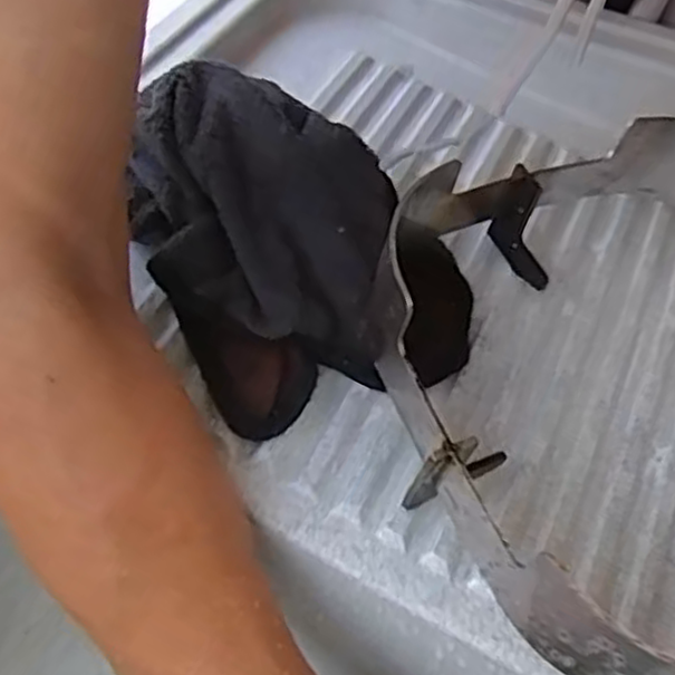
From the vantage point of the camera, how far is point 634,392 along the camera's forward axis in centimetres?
34.9

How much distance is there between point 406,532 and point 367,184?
140 mm

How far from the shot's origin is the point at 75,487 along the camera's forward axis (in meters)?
0.244

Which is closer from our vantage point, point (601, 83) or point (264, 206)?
point (264, 206)

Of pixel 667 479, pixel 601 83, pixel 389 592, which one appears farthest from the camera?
pixel 601 83

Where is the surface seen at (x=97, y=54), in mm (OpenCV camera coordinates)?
(-64, -76, 207)

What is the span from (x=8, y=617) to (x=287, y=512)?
184 millimetres

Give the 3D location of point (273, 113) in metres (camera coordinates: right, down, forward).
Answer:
(-0.026, -0.093, 0.320)

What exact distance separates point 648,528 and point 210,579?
0.574ft

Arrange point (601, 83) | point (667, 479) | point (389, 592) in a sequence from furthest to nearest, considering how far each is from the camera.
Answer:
point (601, 83), point (667, 479), point (389, 592)

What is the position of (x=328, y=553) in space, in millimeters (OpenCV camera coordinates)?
(-3, 80, 295)

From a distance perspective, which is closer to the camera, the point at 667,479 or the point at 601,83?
the point at 667,479

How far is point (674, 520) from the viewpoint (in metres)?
0.319

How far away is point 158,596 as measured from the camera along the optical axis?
0.256 meters

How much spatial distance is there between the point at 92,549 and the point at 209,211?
13.6cm

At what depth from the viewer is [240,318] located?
0.305 m

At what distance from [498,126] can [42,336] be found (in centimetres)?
29.0

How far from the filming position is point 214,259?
31.2 cm

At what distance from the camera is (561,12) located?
0.709ft

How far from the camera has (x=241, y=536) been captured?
0.906 ft

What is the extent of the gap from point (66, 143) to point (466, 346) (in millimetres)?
191

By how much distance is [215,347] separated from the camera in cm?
31.9
